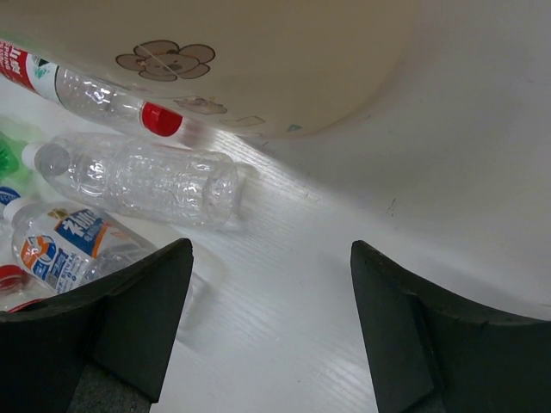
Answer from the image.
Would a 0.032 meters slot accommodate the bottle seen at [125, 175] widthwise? No
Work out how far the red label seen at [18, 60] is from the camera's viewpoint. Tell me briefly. It's about 0.296 meters away.
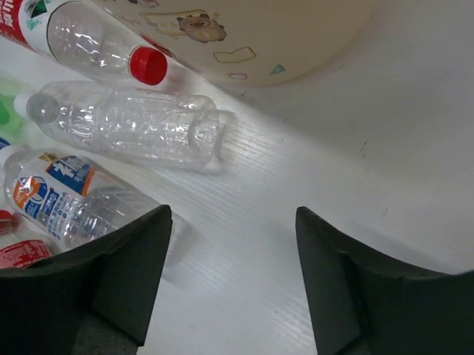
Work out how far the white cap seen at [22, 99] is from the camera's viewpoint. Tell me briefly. It's about 0.295 meters away.
